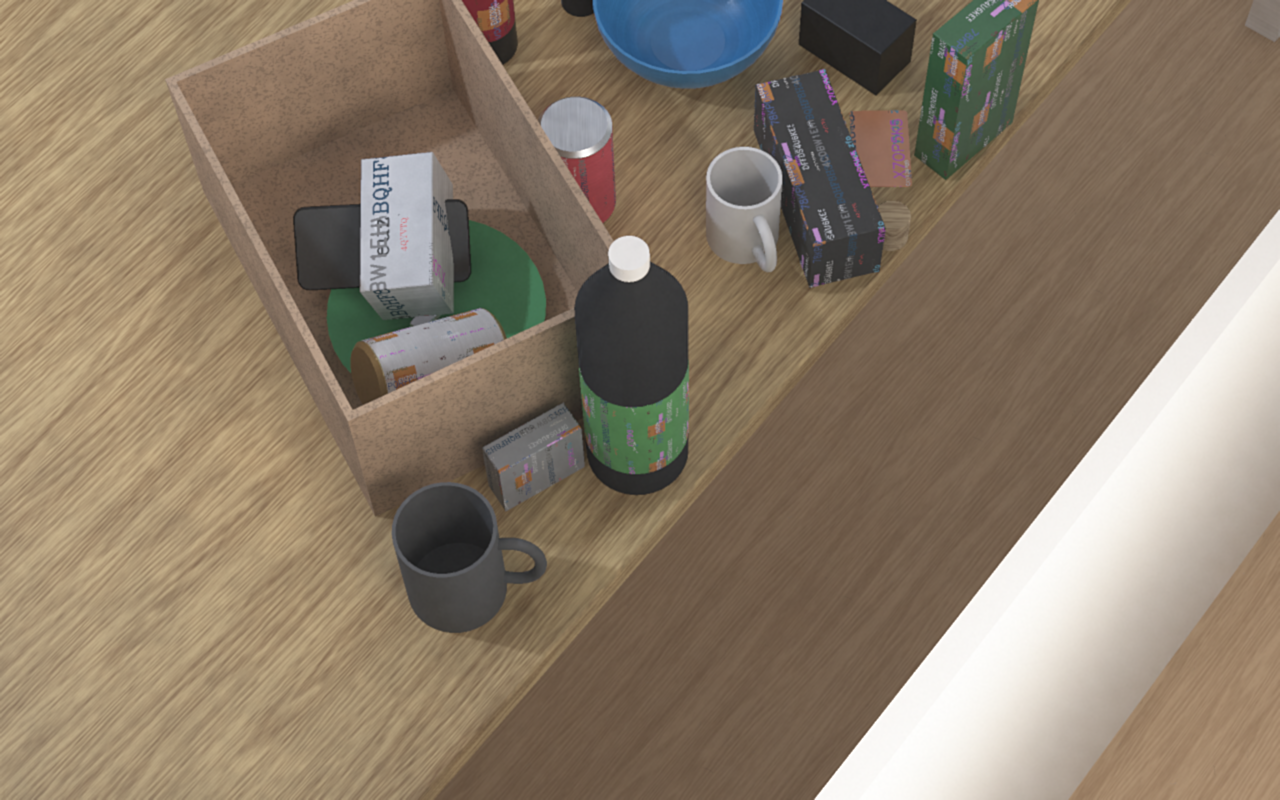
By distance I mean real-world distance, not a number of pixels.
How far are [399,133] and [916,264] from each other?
1.188 m

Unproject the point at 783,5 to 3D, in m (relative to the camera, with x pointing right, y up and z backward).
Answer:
(0.139, 0.382, -2.114)

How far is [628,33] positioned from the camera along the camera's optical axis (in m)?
2.085

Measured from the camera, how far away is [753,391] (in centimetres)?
190.7

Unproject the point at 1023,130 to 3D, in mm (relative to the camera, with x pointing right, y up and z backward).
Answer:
(556, 391, -3170)

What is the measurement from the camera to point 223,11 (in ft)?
6.970

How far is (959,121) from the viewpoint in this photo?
193.7cm

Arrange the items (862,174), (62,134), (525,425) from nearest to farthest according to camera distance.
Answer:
1. (525,425)
2. (862,174)
3. (62,134)

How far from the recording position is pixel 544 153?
6.036 feet

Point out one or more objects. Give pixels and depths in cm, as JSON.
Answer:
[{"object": "bottle", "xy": [634, 370], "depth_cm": 167.4}, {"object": "cylinder", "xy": [895, 224], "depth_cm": 194.8}]

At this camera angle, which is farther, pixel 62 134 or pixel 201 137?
pixel 62 134

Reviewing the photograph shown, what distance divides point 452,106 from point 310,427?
1.175 ft

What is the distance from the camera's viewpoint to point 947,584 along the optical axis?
2825mm

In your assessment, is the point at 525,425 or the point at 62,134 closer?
the point at 525,425

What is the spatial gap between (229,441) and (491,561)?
0.303 meters

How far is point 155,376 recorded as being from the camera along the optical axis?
6.321ft

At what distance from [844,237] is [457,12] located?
0.391 m

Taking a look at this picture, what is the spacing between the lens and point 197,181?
6.651 ft
